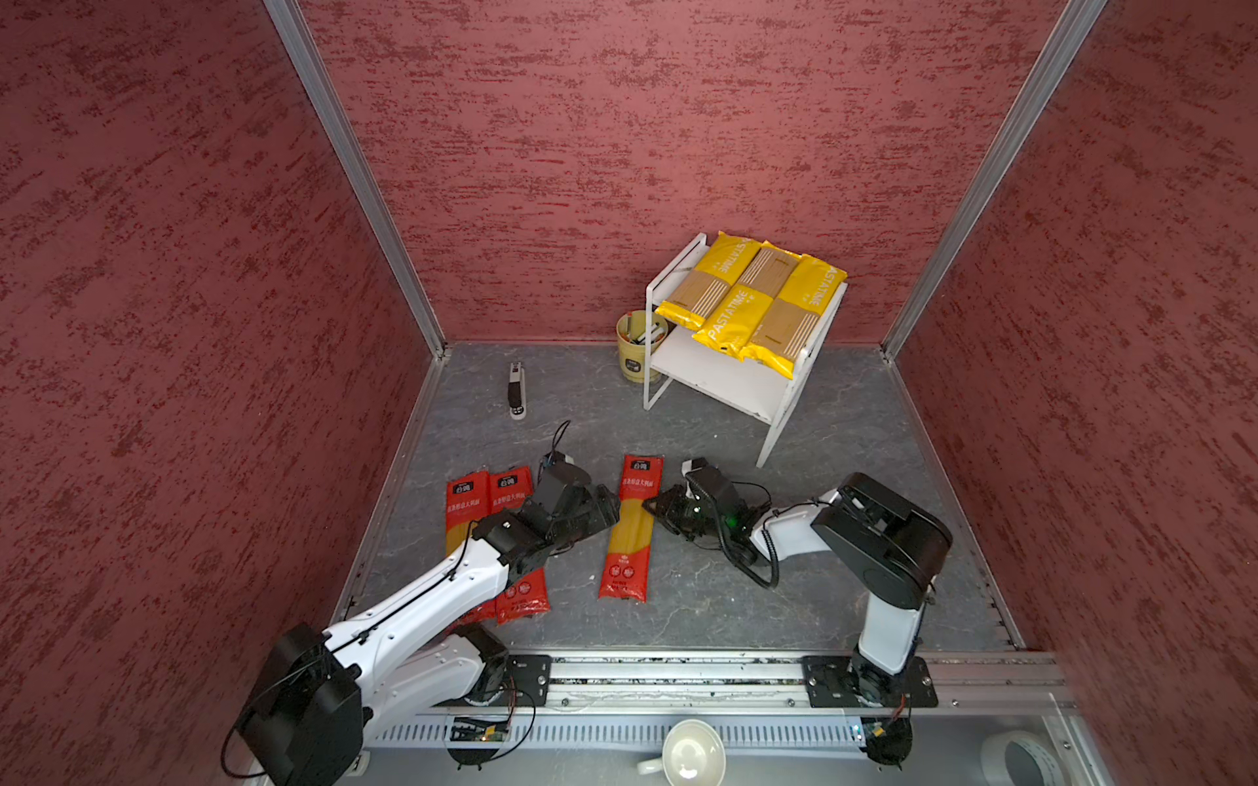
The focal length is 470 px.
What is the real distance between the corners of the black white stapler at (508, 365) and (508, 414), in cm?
12.5
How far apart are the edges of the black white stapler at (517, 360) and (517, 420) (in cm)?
14.9
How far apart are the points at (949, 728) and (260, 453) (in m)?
1.12
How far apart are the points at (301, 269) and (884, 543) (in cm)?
93.2
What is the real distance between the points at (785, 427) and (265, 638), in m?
1.00
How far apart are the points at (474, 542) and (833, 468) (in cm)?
75.4
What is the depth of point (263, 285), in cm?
68.8
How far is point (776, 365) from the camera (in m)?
0.72
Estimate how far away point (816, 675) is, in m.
0.76
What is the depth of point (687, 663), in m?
0.79
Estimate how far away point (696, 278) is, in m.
0.85
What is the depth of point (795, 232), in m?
1.01
